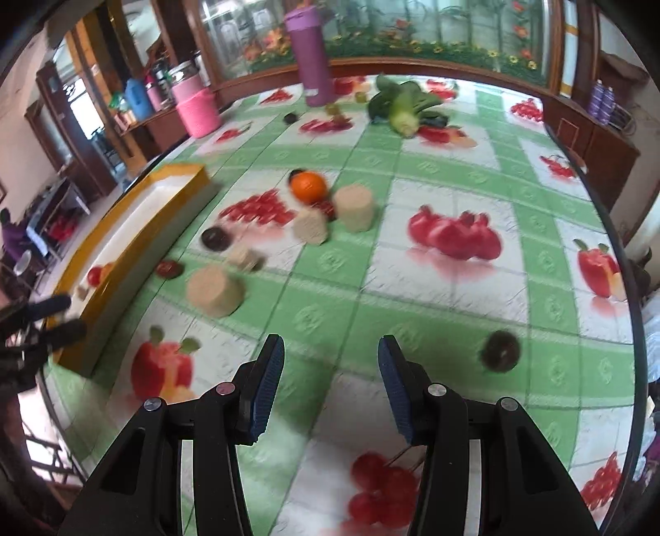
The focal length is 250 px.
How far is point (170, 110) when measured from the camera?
106.1 cm

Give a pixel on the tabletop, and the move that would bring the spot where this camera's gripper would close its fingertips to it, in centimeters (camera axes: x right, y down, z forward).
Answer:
(330, 280), offset (0.1, -3.2, 6.2)

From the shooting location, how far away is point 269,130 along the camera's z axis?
0.38 meters

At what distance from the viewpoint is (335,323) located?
172mm

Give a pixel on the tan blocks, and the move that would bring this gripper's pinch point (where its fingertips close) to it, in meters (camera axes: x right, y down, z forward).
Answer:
[214, 291], offset (-0.083, -0.025, 0.042)

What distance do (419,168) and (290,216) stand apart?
155mm

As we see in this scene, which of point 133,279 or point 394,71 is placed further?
point 394,71

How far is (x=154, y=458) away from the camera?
0.04 metres

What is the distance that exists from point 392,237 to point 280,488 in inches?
8.02

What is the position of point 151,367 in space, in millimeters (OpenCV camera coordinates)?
(-151, 80, 168)

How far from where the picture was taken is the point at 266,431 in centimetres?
13.5

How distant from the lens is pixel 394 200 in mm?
229

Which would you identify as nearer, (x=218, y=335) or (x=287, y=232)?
(x=218, y=335)

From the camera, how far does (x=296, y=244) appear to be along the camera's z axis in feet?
0.71

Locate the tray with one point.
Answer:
(123, 248)

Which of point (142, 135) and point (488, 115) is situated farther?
point (142, 135)

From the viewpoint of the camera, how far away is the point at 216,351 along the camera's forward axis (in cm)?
17.1

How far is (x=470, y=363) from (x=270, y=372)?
4.97 inches

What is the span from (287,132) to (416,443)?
0.42 m

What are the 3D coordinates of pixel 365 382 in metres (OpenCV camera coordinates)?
(0.023, 0.066, 0.145)
